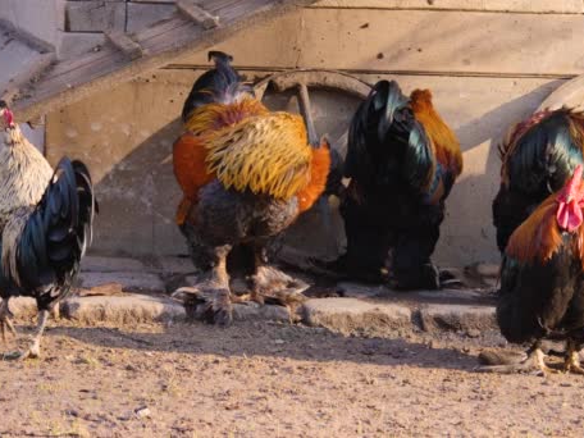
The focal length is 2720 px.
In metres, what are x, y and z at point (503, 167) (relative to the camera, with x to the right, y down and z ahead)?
(1.31, -0.32, 16.80)

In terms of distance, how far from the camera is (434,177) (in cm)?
1692

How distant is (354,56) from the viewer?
18.5 meters

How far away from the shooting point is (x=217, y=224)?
16.0m

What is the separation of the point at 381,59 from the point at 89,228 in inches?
219

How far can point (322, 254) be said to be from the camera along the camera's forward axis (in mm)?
18609

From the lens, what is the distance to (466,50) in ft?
61.0

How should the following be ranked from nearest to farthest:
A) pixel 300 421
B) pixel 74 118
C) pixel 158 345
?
pixel 300 421, pixel 158 345, pixel 74 118

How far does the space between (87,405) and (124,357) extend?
1.88 meters

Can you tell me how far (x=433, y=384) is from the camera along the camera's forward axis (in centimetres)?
1387

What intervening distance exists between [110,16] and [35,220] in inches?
180

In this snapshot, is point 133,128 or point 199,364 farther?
point 133,128

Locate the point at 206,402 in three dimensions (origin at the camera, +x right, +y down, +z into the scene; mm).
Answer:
(-399, 861, 12751)

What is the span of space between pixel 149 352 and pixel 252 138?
181 centimetres

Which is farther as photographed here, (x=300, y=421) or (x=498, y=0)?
(x=498, y=0)

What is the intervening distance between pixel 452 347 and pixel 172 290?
7.34 feet

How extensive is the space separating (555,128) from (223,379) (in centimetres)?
321

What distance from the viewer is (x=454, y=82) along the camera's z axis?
1865cm

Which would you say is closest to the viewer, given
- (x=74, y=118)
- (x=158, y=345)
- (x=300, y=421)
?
(x=300, y=421)

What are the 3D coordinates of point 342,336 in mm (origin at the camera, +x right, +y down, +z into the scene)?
(294, 680, 15804)

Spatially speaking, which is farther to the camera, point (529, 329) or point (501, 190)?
point (501, 190)

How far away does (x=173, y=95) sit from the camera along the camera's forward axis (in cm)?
1819

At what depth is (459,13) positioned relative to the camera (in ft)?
60.8
